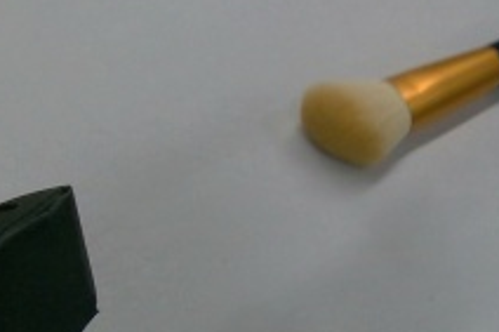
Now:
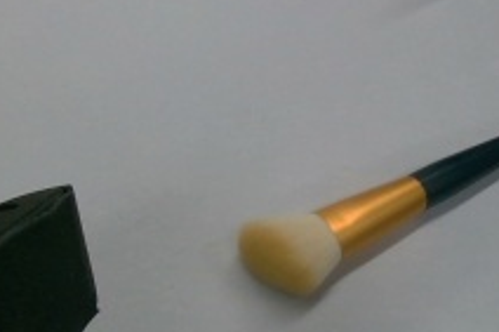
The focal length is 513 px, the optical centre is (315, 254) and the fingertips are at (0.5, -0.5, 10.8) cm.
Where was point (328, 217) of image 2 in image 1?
[399, 85]
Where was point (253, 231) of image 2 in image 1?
[319, 92]
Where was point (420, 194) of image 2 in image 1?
[497, 66]
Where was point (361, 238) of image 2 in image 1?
[432, 109]
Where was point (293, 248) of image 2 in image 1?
[362, 109]
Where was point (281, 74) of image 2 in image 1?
out of view
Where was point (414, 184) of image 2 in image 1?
[492, 54]
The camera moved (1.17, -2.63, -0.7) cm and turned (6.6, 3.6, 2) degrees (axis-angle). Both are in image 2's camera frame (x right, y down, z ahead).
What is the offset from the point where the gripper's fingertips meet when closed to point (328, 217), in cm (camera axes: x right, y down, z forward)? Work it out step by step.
In image 1: (399, 85)
Lens distortion: small
With the camera's turn undone = (399, 85) rotated by (-6.6, -3.6, -2) degrees = (359, 147)
Parallax in y = 147 − 217 = -70 px
Pixels from centre = 147 − 254 = -107 px
Depth = (focal length × move down − pixels from centre × move ahead) ÷ parallax = (513 × (-2.63) − (-107) × (-0.7)) ÷ (-70) = (-1349.19 − 74.9) ÷ (-70) = -1424.09 ÷ (-70) = 20.3 cm
Right of the camera = (x − centre x) × depth ÷ focal length = (328 − 315) × 20.3 ÷ 513 = 0.5 cm
Down from the camera = (y − centre y) × depth ÷ focal length = (217 − 254) × 20.3 ÷ 513 = -1.5 cm
From the fingertips = (right, down, depth) − fingertips = (0.5, -1.5, 20.3) − (0.5, -0.5, 10.8) = (0.0, -1.0, 9.5) cm
Between the fingers? no
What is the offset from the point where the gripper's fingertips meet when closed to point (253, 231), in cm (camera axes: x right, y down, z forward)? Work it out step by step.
In image 1: (319, 92)
Lens distortion: small
With the camera's turn undone = (319, 92) rotated by (-6.6, -3.6, -2) degrees = (283, 155)
Parallax in y = 155 − 231 = -76 px
Pixels from centre = 155 − 254 = -99 px
Depth = (focal length × move down − pixels from centre × move ahead) ÷ parallax = (513 × (-2.63) − (-99) × (-0.7)) ÷ (-76) = (-1349.19 − 69.3) ÷ (-76) = -1418.49 ÷ (-76) = 18.7 cm
Right of the camera = (x − centre x) × depth ÷ focal length = (253 − 315) × 18.7 ÷ 513 = -2.3 cm
Down from the camera = (y − centre y) × depth ÷ focal length = (231 − 254) × 18.7 ÷ 513 = -0.8 cm
From the fingertips = (right, down, depth) − fingertips = (-2.3, -0.8, 18.7) − (0.5, -0.5, 10.8) = (-2.8, -0.3, 7.9) cm
Between the fingers? no
